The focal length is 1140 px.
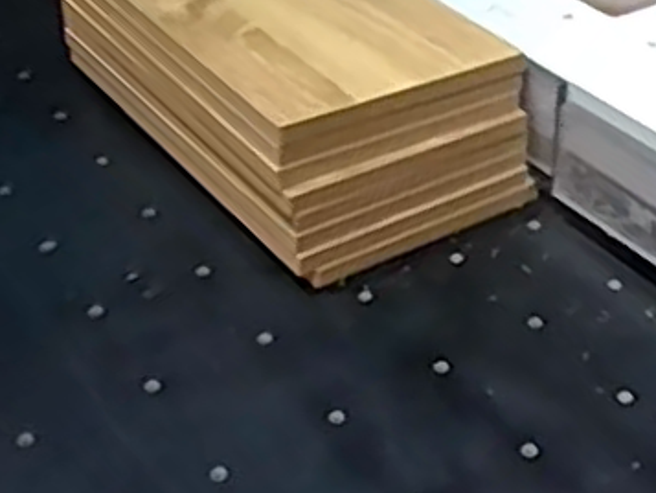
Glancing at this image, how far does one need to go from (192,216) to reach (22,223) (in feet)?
0.391

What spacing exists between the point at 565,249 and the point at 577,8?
0.667 ft

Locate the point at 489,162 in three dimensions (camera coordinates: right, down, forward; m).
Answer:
(0.116, -0.060, 0.818)

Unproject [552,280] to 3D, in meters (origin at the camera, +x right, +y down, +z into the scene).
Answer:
(0.153, 0.024, 0.776)

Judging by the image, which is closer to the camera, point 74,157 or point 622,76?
point 622,76

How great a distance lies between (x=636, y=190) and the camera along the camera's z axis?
0.746 m

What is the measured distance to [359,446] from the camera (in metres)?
0.663

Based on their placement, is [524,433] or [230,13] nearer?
[524,433]

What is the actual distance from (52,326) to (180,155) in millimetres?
186

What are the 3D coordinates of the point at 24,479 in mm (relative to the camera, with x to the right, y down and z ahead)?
(-164, 126, 650)

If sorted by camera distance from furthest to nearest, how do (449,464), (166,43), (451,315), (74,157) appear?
(74,157) → (166,43) → (451,315) → (449,464)

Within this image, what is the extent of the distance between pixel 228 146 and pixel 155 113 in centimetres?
14.1

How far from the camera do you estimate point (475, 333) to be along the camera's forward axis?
0.736 meters

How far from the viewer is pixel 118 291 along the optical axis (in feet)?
2.580

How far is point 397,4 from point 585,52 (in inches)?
5.96

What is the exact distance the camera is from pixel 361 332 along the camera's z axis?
74.6cm

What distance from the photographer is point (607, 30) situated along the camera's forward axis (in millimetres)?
861

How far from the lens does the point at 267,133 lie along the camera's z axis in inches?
28.99

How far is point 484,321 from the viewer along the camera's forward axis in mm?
744

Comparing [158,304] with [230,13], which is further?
[230,13]

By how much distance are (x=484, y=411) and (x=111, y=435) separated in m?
0.217

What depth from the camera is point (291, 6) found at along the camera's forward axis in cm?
87.2

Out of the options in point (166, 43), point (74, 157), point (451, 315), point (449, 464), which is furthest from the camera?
point (74, 157)
